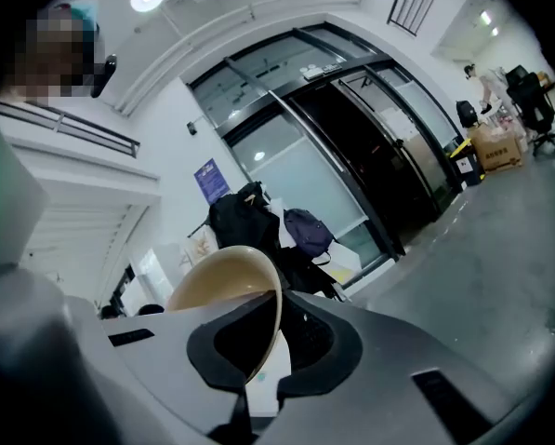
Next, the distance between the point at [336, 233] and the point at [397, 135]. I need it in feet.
5.0
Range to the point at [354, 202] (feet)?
4.9
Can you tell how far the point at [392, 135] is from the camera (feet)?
4.3
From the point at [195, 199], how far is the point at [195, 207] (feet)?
0.3
